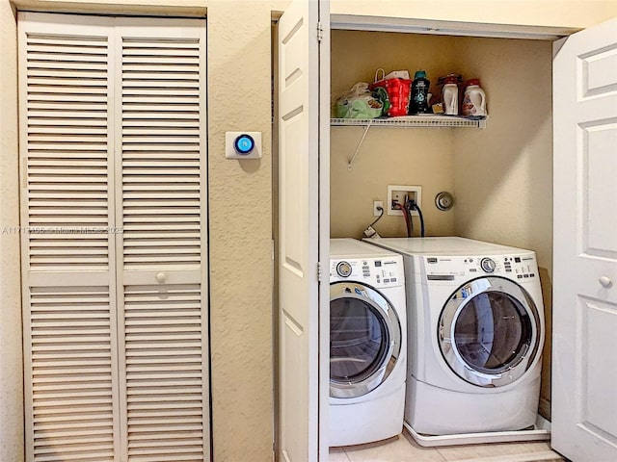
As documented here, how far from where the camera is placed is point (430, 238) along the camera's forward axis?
316cm

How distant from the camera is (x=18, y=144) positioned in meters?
2.08

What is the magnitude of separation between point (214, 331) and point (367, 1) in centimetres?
142

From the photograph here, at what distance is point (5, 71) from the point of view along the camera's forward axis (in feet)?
6.45

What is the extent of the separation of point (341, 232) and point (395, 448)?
3.95ft

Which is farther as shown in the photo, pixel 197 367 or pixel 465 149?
pixel 465 149

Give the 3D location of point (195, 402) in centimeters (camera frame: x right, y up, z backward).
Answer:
(-46, -70, -221)

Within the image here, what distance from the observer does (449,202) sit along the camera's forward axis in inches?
130

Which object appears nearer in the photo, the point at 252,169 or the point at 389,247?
the point at 252,169

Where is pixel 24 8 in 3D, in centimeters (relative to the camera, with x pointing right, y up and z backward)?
(-106, 83, -204)

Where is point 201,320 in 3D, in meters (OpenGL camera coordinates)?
(-0.43, -0.36, -2.19)

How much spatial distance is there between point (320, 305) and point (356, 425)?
0.95 metres

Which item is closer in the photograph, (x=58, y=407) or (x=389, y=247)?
(x=58, y=407)

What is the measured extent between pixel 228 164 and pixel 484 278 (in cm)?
126

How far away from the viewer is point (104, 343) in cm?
216

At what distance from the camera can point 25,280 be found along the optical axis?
210cm

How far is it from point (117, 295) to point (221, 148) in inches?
27.9

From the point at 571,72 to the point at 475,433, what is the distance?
167 cm

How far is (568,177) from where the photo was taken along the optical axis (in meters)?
2.32

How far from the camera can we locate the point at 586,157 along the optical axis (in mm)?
2240

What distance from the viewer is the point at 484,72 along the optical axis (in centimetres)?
304
